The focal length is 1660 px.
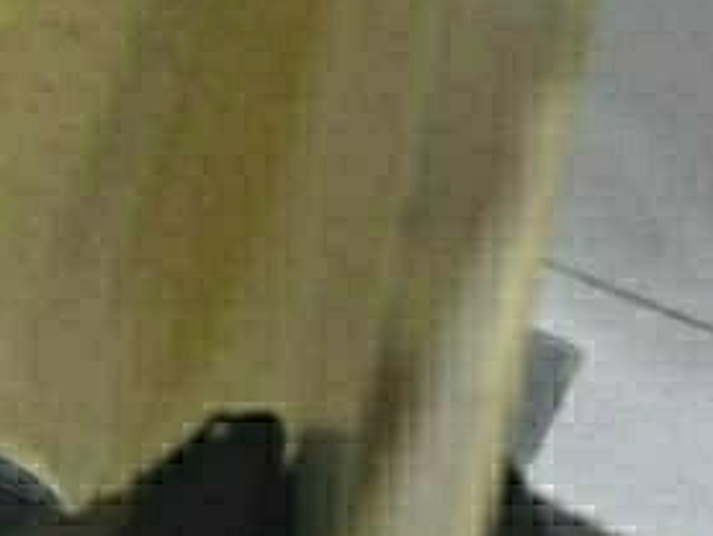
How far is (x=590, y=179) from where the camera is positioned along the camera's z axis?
87.2 cm

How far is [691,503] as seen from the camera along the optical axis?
947 millimetres

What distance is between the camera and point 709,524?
0.952 metres

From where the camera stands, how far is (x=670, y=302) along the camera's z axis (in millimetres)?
892

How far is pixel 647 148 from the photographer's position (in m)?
0.857

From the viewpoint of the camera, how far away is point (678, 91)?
33.13 inches

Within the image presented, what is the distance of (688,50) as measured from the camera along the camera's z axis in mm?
831

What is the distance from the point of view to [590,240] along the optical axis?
2.906ft

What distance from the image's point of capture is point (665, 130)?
0.852m
